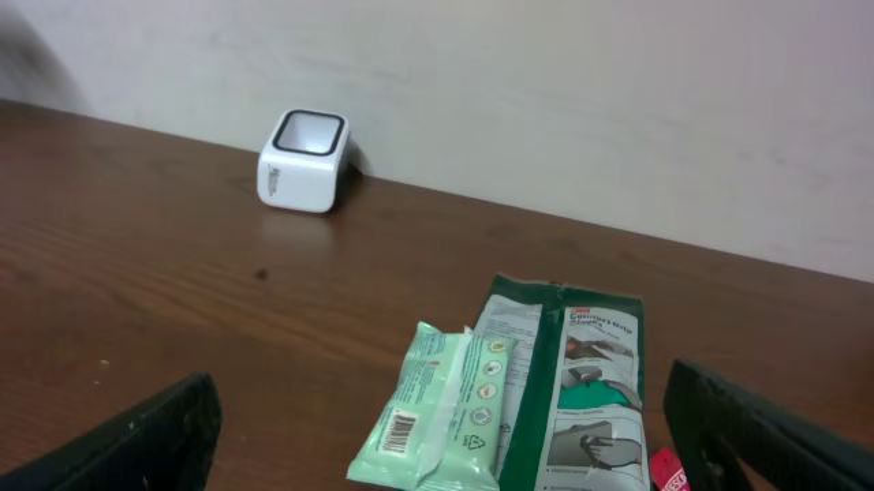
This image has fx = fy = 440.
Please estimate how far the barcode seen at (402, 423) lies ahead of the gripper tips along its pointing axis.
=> About 12.4 cm.
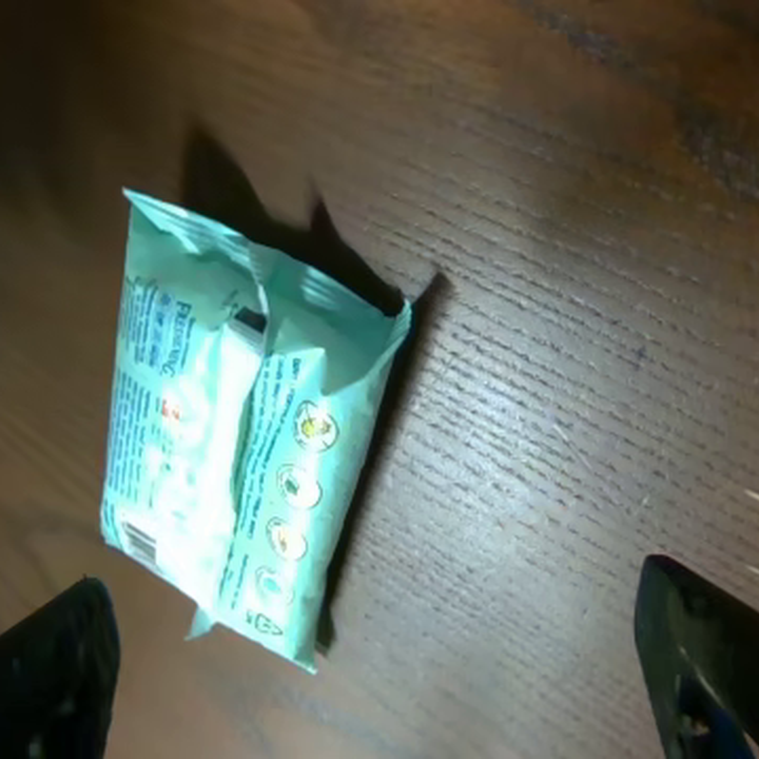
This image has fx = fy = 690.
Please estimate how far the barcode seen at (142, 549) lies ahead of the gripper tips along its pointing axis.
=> About 9.4 cm.
